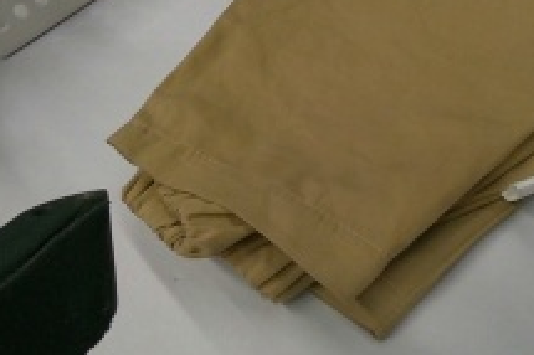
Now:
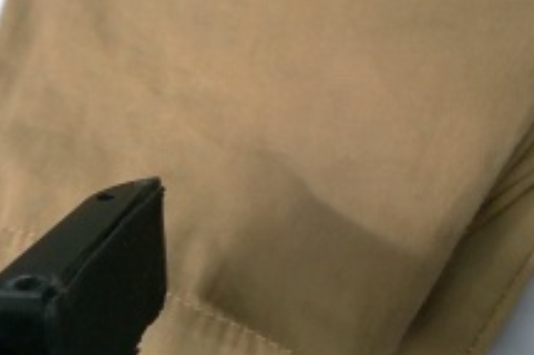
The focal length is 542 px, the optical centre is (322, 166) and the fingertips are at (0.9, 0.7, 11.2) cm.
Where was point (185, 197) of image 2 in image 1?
[300, 160]
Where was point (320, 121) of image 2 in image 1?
[387, 144]
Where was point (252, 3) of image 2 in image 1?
[358, 82]
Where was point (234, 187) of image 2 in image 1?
[332, 162]
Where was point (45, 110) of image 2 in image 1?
[217, 94]
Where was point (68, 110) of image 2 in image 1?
[231, 98]
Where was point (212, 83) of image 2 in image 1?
[325, 112]
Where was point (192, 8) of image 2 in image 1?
[322, 73]
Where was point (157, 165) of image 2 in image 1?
[283, 142]
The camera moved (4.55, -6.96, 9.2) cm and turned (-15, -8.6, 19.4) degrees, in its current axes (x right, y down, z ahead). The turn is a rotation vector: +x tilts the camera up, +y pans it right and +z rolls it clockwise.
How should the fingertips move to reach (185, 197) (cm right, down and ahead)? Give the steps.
In image 1: (300, 160)
Lens distortion: small
With the camera's turn undone = (300, 160) rotated by (15, 8.6, -19.4) degrees = (356, 11)
Shift in y = 11 - 197 = -186 px
Pixels from centre = 11 - 166 = -155 px
Depth = (focal length * move down - pixels from centre * move ahead) / shift = (542 * (-6.96) - (-155) * 9.2) / (-186) = (-3772.32 - (-1426)) / (-186) = -2346.32 / (-186) = 12.6 cm
Right of the camera = (x - centre x) * depth / focal length = (185 - 322) * 12.6 / 542 = -3.2 cm
Down from the camera = (y - centre y) * depth / focal length = (197 - 166) * 12.6 / 542 = 0.7 cm
From the fingertips = (right, down, depth) - fingertips = (-3.2, 0.7, 12.6) - (0.9, 0.7, 11.2) = (-4.1, 0.0, 1.4) cm
Between the fingers? maybe
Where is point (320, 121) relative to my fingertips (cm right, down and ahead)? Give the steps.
In image 1: (387, 144)
Lens distortion: small
With the camera's turn undone = (387, 144) rotated by (15, 8.6, -19.4) degrees = (439, -40)
Shift in y = -40 - 121 = -161 px
Pixels from centre = -40 - 166 = -206 px
Depth = (focal length * move down - pixels from centre * move ahead) / shift = (542 * (-6.96) - (-206) * 9.2) / (-161) = (-3772.32 - (-1895.2)) / (-161) = -1877.12 / (-161) = 11.7 cm
Right of the camera = (x - centre x) * depth / focal length = (320 - 322) * 11.7 / 542 = 0.0 cm
Down from the camera = (y - centre y) * depth / focal length = (121 - 166) * 11.7 / 542 = -1.0 cm
From the fingertips = (right, down, depth) - fingertips = (0.0, -1.0, 11.7) - (0.9, 0.7, 11.2) = (-0.9, -1.7, 0.5) cm
Between the fingers? maybe
